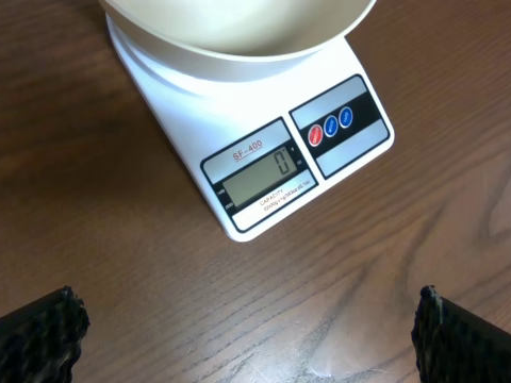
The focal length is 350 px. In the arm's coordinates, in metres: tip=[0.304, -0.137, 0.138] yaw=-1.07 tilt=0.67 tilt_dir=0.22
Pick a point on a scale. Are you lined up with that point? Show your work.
Scale: at (273, 136)
Where the gripper would land if lowered straight down: (204, 278)
Offset right in the picture ~ 0.042 m
Offset up in the picture ~ 0.096 m
Picture right, in the arm's axes = (cos(yaw), sin(yaw)) = (cos(-1.07), sin(-1.07)) = (0.480, -0.877)
Picture up, in the arm's axes = (-sin(yaw), cos(yaw)) = (0.877, 0.480)
Move = offset right * picture right + offset up * picture up = 0.042 * (0.480, -0.877) + 0.096 * (0.877, 0.480) = (0.104, 0.009) m
New position = tip + move = (0.304, -0.137) + (0.104, 0.009) = (0.408, -0.128) m
Length of the move = sqrt(0.104**2 + 0.009**2) = 0.104 m
Lined up (within 0.02 m)? 0.104 >= 0.02, so no
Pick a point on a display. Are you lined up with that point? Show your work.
Display: at (275, 166)
Where the gripper would land if lowered straight down: (204, 278)
Offset right in the picture ~ 0.044 m
Offset up in the picture ~ 0.075 m
Picture right, in the arm's axes = (cos(yaw), sin(yaw)) = (cos(-1.07), sin(-1.07)) = (0.480, -0.877)
Picture up, in the arm's axes = (-sin(yaw), cos(yaw)) = (0.877, 0.480)
Move = offset right * picture right + offset up * picture up = 0.044 * (0.480, -0.877) + 0.075 * (0.877, 0.480) = (0.087, -0.003) m
New position = tip + move = (0.304, -0.137) + (0.087, -0.003) = (0.391, -0.140) m
Length of the move = sqrt(0.087**2 + (-0.003)**2) = 0.087 m
Lined up (within 0.02 m)? 0.087 >= 0.02, so no
